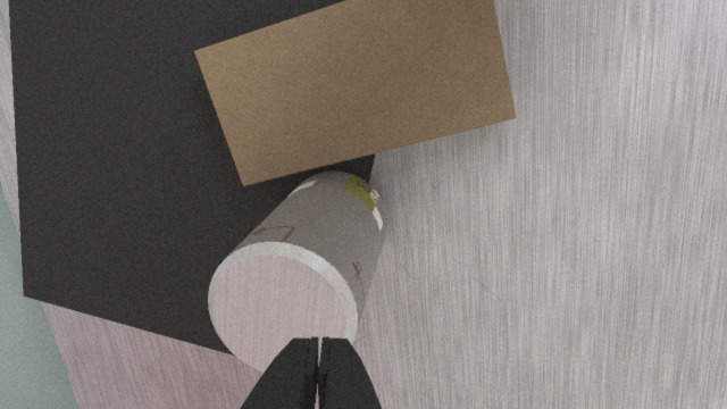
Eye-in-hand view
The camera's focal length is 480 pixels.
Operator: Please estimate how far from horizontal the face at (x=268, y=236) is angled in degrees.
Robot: 89
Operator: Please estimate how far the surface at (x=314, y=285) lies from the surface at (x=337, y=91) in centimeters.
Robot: 12
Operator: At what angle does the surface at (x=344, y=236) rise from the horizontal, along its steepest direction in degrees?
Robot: 90
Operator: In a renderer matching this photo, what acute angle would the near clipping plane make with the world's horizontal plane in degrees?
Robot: 21
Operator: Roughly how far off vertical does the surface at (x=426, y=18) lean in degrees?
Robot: 90
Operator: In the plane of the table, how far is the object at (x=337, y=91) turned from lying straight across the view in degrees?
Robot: 16
